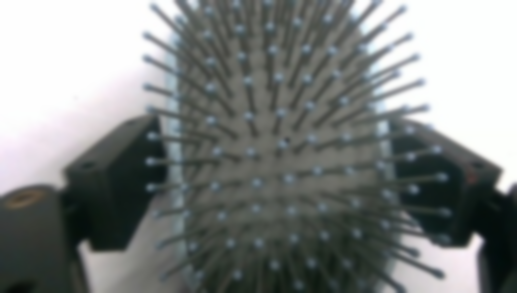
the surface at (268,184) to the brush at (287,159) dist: 1 centimeter.
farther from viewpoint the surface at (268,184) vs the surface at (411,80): The surface at (411,80).
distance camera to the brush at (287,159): 8 centimeters.
